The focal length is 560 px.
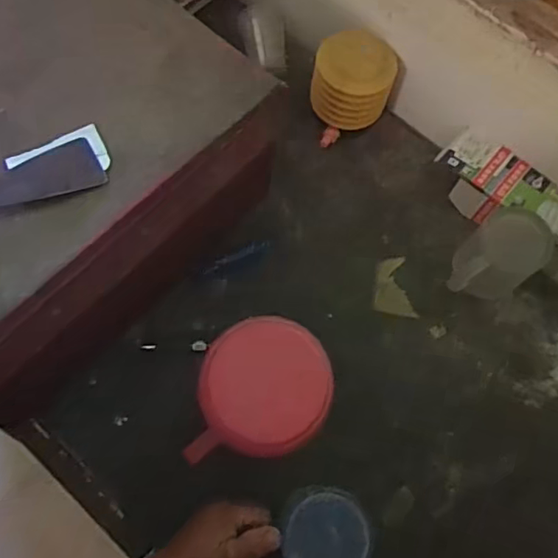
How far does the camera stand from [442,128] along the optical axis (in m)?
0.740

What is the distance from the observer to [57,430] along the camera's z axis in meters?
0.571

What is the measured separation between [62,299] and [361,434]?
34.8 cm

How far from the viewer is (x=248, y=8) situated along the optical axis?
77.0 centimetres

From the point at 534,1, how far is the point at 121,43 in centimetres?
41.8

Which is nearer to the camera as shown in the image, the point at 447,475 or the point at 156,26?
the point at 156,26

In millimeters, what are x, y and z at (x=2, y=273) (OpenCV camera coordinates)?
(-198, -4, 401)

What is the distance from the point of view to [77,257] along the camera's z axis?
0.406 metres

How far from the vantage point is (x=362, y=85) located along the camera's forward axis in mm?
646

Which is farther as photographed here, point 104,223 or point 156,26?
point 156,26

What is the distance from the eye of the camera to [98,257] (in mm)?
427

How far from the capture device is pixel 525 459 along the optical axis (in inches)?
23.77

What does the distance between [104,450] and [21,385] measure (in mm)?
172

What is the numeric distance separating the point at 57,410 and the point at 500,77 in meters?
0.579

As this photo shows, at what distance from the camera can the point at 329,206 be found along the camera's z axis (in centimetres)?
69.6

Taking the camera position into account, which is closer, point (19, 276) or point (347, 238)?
point (19, 276)

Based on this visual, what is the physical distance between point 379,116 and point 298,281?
24.1cm

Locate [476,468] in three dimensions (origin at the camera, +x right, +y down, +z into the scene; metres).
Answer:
(0.209, 0.200, 0.598)

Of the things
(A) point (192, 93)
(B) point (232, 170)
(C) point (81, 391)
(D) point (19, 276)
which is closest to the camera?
(D) point (19, 276)

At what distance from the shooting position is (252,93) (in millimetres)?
471

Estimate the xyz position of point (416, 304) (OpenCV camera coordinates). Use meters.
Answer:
(0.159, 0.030, 0.652)

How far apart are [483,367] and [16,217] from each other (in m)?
0.495

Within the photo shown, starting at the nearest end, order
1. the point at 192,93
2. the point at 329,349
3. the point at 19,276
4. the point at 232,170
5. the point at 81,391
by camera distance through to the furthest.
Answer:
1. the point at 19,276
2. the point at 192,93
3. the point at 232,170
4. the point at 81,391
5. the point at 329,349
